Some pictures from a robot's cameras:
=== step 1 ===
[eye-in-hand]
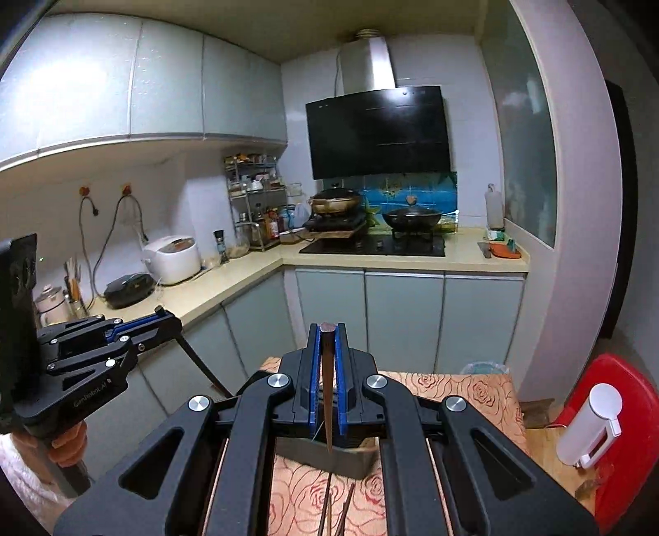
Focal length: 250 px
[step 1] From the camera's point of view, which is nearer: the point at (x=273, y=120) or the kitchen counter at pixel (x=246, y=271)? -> kitchen counter at pixel (x=246, y=271)
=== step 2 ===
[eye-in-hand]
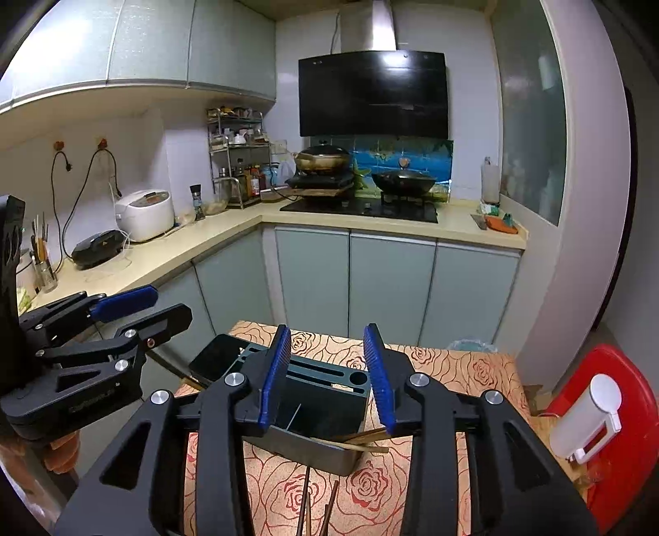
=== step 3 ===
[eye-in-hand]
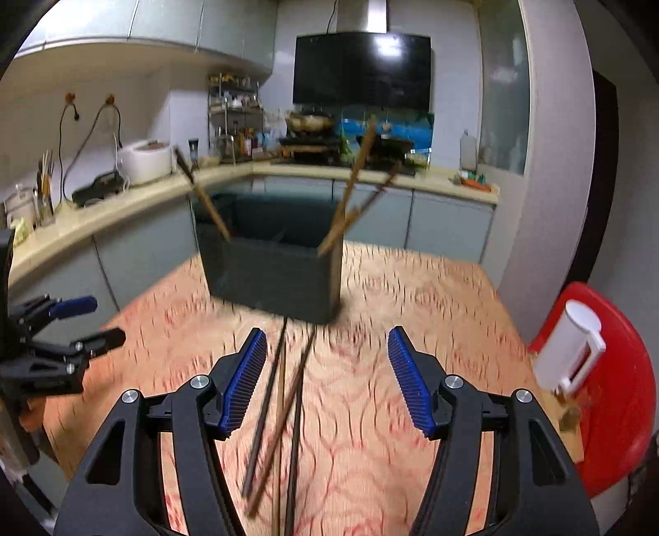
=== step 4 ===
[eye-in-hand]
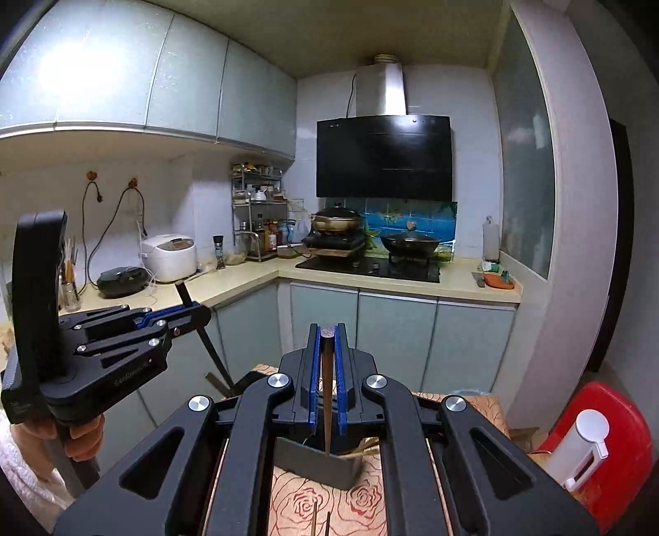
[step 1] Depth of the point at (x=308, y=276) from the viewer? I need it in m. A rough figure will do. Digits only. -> 1.3
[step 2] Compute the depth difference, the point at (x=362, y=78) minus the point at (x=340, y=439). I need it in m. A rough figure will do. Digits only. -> 0.9
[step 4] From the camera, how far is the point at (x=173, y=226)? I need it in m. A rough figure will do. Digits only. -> 1.3
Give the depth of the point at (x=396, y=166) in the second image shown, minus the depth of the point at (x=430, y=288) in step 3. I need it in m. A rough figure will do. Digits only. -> 0.9
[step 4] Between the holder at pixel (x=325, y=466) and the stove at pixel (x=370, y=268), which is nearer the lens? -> holder
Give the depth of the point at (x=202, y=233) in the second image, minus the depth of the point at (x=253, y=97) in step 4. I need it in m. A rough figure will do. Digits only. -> -0.3
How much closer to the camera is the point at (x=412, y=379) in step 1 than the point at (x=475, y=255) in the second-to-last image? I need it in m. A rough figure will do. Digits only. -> 0.5
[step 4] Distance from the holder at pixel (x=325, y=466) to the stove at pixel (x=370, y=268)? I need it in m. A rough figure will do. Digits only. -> 1.1
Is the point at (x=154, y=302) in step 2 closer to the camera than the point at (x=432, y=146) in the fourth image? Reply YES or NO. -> YES
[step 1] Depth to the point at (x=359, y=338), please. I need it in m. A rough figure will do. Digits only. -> 1.3
